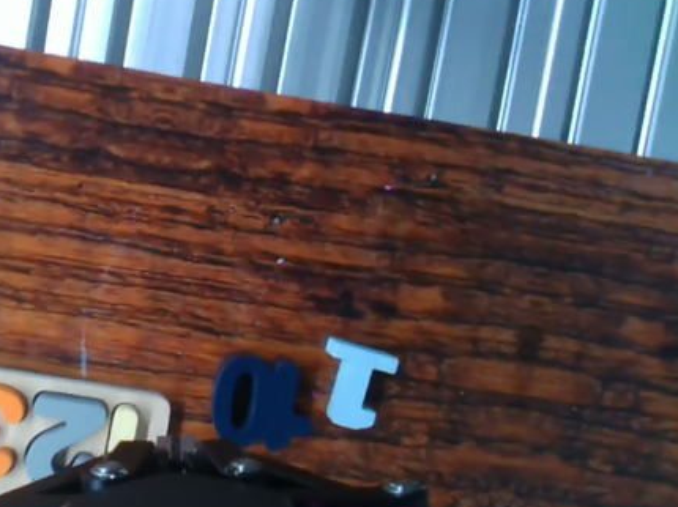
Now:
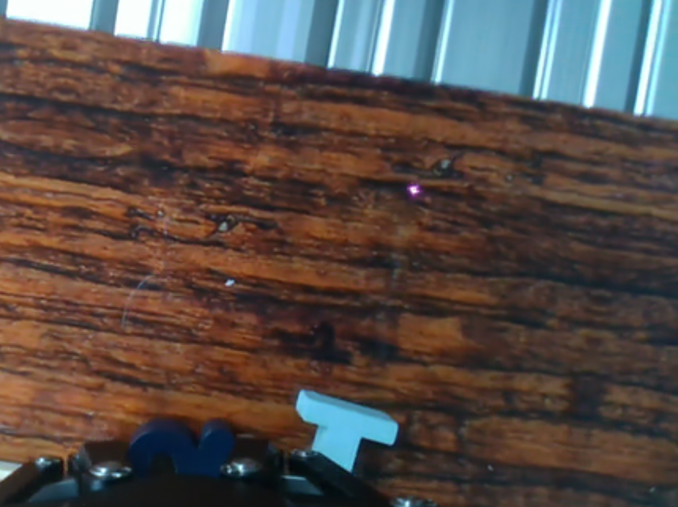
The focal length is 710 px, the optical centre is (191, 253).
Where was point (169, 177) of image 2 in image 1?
[238, 184]
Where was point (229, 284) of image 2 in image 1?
[279, 262]
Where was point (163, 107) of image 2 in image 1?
[234, 134]
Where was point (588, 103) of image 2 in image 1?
[535, 133]
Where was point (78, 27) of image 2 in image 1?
[175, 76]
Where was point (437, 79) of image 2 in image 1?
[429, 116]
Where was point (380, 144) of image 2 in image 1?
[388, 162]
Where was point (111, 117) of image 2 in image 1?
[197, 141]
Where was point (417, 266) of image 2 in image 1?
[412, 250]
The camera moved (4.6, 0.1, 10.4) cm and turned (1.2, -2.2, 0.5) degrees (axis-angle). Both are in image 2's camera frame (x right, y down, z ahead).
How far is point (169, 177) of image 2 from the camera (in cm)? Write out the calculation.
In image 1: (238, 184)
Lens distortion: small
Without the rotation = (238, 184) rotated by (-1.2, 2.2, -0.5) degrees = (265, 198)
Parallax in x = 265 - 169 = 96 px
Pixels from centre = 265 - 191 = 74 px
Depth = (focal length * move right - pixels from centre * move ahead) / parallax = (710 * 4.6 - 74 * 10.4) / 96 = (3266 - 769.6) / 96 = 2496.4 / 96 = 26.0 cm
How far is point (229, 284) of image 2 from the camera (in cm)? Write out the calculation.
In image 1: (279, 262)
Lens distortion: small
Without the rotation = (279, 262) rotated by (-1.2, 2.2, -0.5) degrees = (307, 276)
Parallax in x = 307 - 229 = 78 px
Pixels from centre = 307 - 191 = 116 px
Depth = (focal length * move right - pixels from centre * move ahead) / parallax = (710 * 4.6 - 116 * 10.4) / 78 = (3266 - 1206.4) / 78 = 2059.6 / 78 = 26.4 cm
